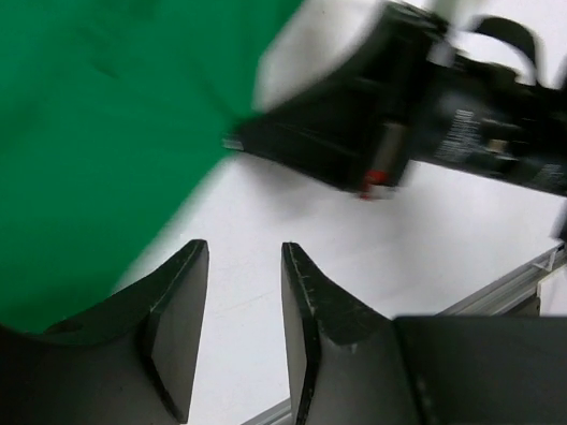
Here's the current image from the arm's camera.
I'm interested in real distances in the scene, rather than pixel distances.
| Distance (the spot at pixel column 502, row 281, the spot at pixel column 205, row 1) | 498 mm |
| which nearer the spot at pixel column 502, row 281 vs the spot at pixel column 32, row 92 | the spot at pixel column 32, row 92 |
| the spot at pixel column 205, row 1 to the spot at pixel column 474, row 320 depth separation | 207 mm |
